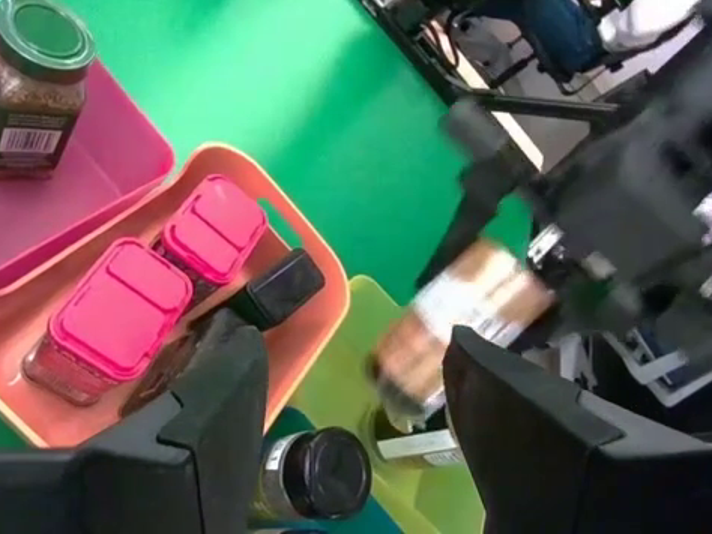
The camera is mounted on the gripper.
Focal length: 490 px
**Question:** How far is the fingertip position from the dark jar seen at (313, 474)? I need it in centimetres. Format: JSON
**Answer:** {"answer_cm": 14.6}

